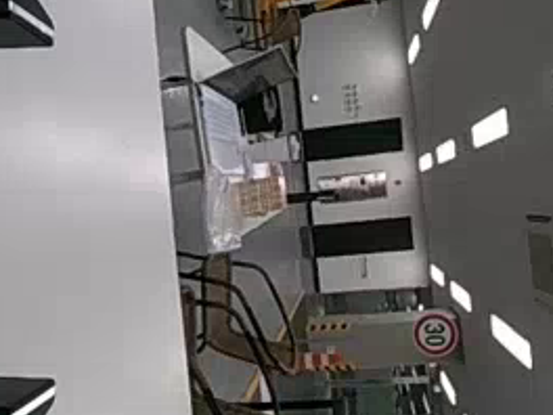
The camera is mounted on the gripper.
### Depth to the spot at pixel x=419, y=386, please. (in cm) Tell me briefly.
From where the picture was taken, the spot at pixel x=419, y=386 is about 1007.8 centimeters away.

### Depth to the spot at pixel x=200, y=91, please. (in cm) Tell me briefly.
From where the picture was taken, the spot at pixel x=200, y=91 is about 119.2 centimeters away.

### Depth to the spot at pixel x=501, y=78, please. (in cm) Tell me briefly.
From where the picture was taken, the spot at pixel x=501, y=78 is about 461.9 centimeters away.

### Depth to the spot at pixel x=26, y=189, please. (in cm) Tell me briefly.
From where the picture was taken, the spot at pixel x=26, y=189 is about 35.0 centimeters away.

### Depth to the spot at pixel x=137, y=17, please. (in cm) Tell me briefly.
From where the picture was taken, the spot at pixel x=137, y=17 is about 61.5 centimeters away.

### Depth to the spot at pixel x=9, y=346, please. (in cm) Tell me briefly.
From where the picture was taken, the spot at pixel x=9, y=346 is about 31.6 centimeters away.

